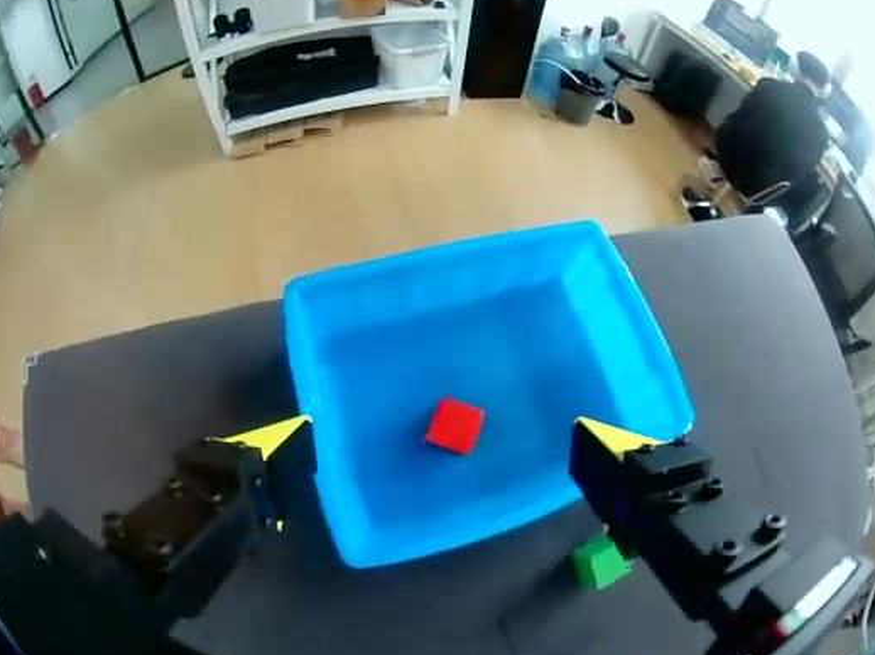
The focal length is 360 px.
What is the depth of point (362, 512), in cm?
19.5
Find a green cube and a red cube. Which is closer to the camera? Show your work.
Green cube: pixel (600, 562), depth ≈ 16.7 cm
Red cube: pixel (456, 426), depth ≈ 20.6 cm
Comparison: 16.7 < 20.6
Answer: green cube
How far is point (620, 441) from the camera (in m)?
0.083
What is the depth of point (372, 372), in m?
0.246
